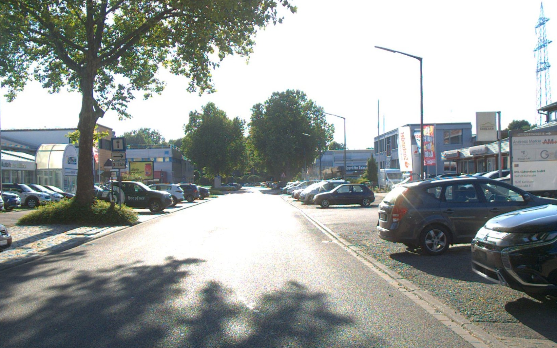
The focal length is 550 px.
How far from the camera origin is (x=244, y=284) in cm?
866

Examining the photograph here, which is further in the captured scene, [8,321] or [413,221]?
[413,221]

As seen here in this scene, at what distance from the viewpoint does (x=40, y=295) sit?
815 centimetres

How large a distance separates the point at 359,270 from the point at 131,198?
2485 cm

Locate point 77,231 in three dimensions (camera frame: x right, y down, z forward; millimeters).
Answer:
(-7400, 2024, 20020)

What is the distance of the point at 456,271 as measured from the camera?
30.9 feet

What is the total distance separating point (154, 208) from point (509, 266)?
2866 cm

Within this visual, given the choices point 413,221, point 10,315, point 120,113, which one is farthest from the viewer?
point 120,113

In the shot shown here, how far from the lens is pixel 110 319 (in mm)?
6297

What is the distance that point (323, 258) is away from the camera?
11.9 m

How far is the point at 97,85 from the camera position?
24528 millimetres

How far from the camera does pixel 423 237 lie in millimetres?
11396

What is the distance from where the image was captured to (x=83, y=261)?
1219cm

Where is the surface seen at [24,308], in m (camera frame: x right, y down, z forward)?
(-3.35, 1.68, 7.13)

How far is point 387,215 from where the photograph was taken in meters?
12.0

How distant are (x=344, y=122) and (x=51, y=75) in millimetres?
41138

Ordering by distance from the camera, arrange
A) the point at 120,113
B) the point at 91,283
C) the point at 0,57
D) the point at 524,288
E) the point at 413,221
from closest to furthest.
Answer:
the point at 524,288
the point at 91,283
the point at 413,221
the point at 120,113
the point at 0,57

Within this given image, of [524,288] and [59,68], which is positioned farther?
[59,68]

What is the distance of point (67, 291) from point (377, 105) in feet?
193

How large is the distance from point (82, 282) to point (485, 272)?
6301 mm

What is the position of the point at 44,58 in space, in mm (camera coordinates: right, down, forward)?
(-11132, -5234, 25950)

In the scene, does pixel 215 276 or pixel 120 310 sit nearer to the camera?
pixel 120 310

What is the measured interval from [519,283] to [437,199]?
4783mm
